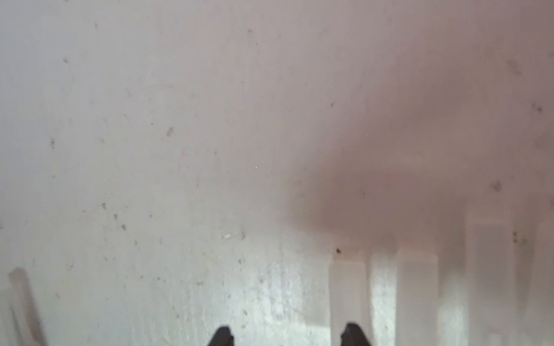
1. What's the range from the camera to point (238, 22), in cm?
11.8
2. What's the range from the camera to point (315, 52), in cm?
11.2
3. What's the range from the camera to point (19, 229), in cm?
17.3
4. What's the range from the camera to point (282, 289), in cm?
13.5
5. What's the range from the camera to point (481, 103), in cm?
10.1
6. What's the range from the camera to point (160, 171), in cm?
14.1
